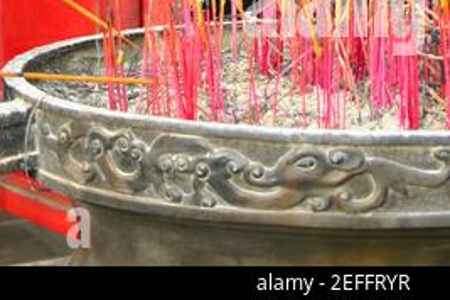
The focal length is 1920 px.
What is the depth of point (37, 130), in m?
1.790
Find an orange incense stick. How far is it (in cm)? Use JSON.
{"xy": [68, 2], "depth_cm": 193.9}
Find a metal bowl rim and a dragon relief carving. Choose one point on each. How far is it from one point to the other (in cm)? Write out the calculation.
Metal bowl rim: at (364, 137), depth ≈ 162.8 cm
Dragon relief carving: at (238, 171), depth ≈ 165.2 cm
Offset across the image ≈ 11.3 cm
Depth offset = 165.2 − 162.8 = 2.4 cm
Total distance = √(offset across the image² + depth offset²) = √(11.3² + 2.4²) = 11.6 cm
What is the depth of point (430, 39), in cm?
195.2
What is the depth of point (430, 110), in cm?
187.1
